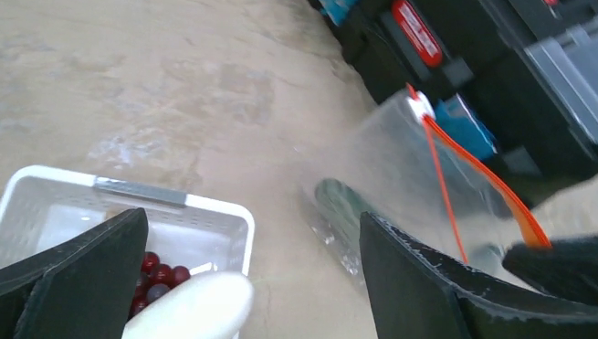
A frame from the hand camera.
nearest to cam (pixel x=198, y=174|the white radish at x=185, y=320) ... the white radish at x=185, y=320
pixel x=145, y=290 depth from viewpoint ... 13.1 inches
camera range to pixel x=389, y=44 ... 17.3 inches
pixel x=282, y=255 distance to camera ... 17.5 inches
